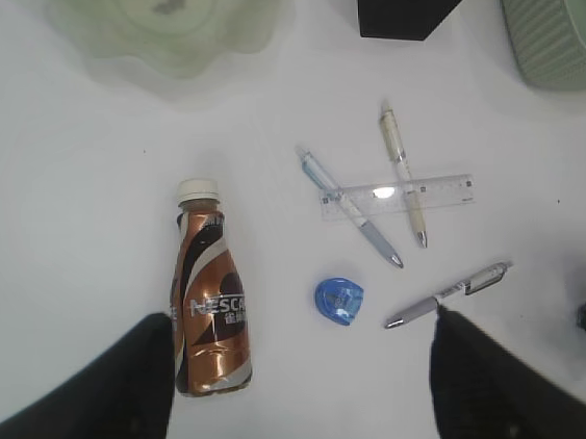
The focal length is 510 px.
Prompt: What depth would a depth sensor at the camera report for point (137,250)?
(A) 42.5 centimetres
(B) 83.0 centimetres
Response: (A) 42.5 centimetres

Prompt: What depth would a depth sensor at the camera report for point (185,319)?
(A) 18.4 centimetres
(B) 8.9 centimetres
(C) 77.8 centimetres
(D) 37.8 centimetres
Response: (D) 37.8 centimetres

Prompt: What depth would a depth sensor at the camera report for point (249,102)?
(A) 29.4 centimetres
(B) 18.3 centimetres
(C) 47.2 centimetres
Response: (C) 47.2 centimetres

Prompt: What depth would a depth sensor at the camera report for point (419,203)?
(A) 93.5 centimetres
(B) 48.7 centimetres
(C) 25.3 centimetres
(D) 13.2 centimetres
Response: (B) 48.7 centimetres

